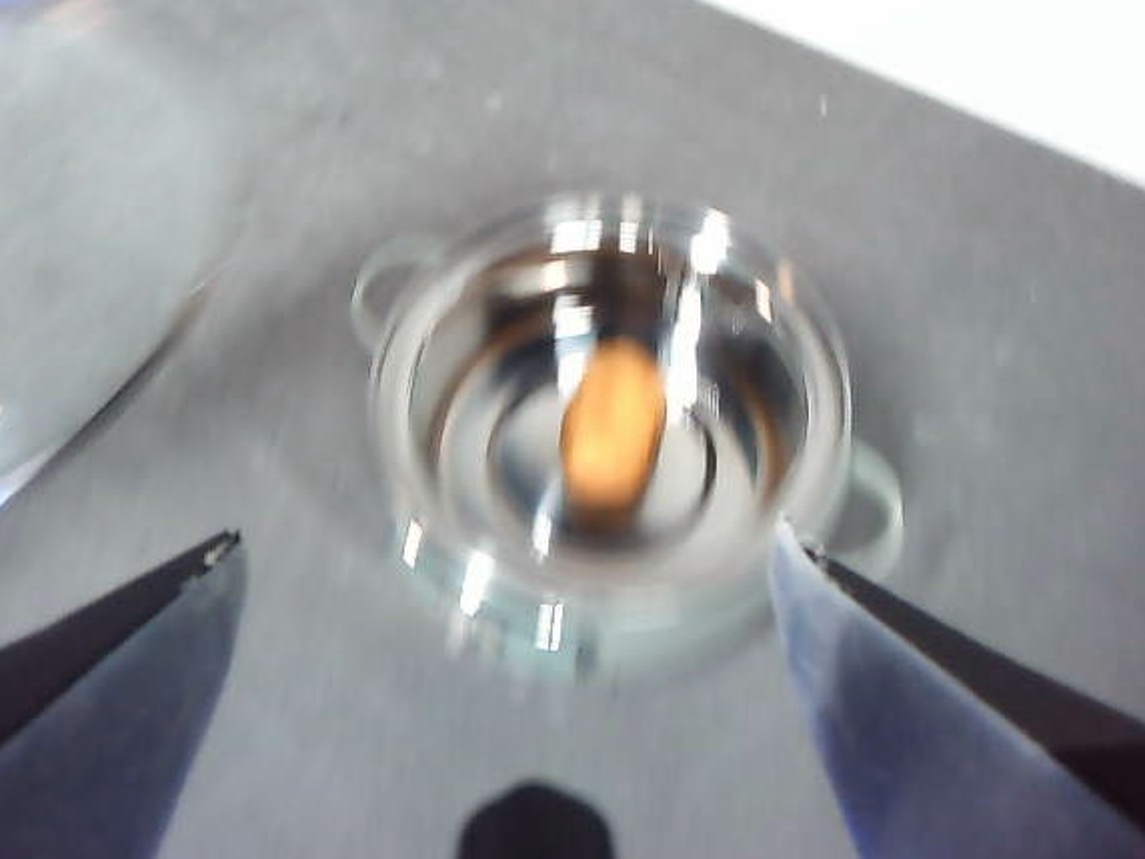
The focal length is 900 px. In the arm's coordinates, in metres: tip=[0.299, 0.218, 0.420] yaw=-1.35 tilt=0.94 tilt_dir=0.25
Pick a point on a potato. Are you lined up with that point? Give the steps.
Potato: pixel (611, 429)
Spot straight below the gripper: (535, 840)
Gap right in the image ≈ 0.040 m
Gap up in the image ≈ 0.186 m
Image right, in the arm's axes = (cos(yaw), sin(yaw)) = (cos(-1.35), sin(-1.35)) = (0.219, -0.976)
Image up, in the arm's axes = (-sin(yaw), cos(yaw)) = (0.976, 0.219)
Move = gap right * image right + gap up * image up = 0.040 * (0.219, -0.976) + 0.186 * (0.976, 0.219) = (0.190, 0.002) m
Goal = tip + move = (0.299, 0.218) + (0.190, 0.002) = (0.489, 0.220) m
Distance to move = sqrt(0.190^2 + 0.002^2) = 0.190 m
Lined up (within 0.02 m)? 0.190 >= 0.02, so no
